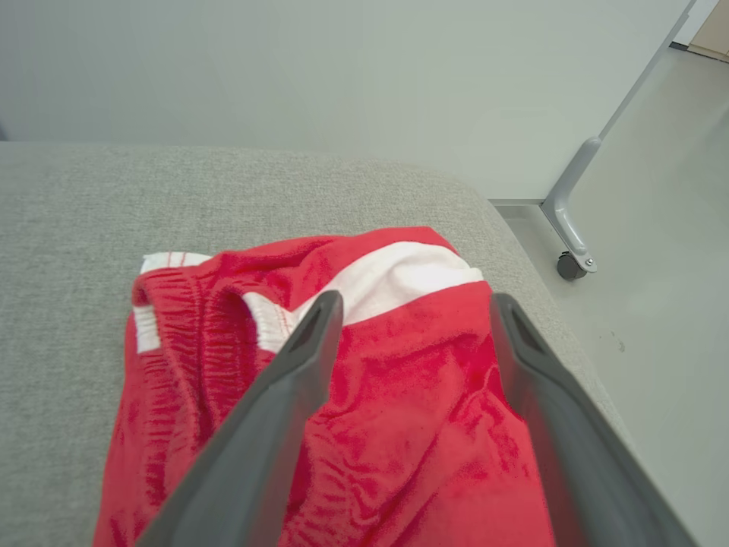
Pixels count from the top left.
How far is the surface at [264, 86] from where the picture was taken?
[a] 506 mm
[b] 258 mm
[a]
What's the depth to the garment located at [403, 410]?
[a] 580 mm
[b] 353 mm
[c] 215 mm
[d] 131 mm
[d]
I need to know: is the castor leg located at [571, 227] over 2000 mm from the camera?
[a] Yes
[b] No
[b]
